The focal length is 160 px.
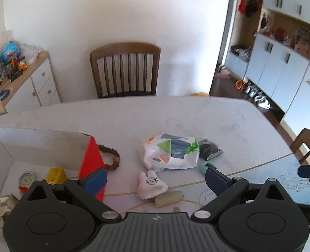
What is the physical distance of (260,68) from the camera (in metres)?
1.844

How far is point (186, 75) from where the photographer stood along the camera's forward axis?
1.222 m

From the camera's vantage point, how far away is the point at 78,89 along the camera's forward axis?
3.574 ft

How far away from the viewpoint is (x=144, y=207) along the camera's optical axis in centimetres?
24.6

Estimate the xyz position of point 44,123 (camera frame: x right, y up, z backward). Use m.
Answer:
(-0.327, 0.008, -0.381)

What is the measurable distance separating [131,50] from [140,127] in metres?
0.725

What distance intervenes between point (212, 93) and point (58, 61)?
1919 millimetres

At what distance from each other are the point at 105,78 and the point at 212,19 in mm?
889

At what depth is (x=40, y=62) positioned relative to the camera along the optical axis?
739 millimetres

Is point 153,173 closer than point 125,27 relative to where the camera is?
Yes

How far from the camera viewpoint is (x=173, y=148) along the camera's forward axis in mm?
286

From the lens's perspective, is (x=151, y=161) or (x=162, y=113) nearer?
(x=151, y=161)

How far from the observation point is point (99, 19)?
2.583 ft

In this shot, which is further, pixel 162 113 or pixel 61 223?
pixel 162 113

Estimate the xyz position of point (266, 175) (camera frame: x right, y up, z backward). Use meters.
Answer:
(0.270, -0.118, -0.294)

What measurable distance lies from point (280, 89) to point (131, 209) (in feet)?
7.402

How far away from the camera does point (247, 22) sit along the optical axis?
6.786ft
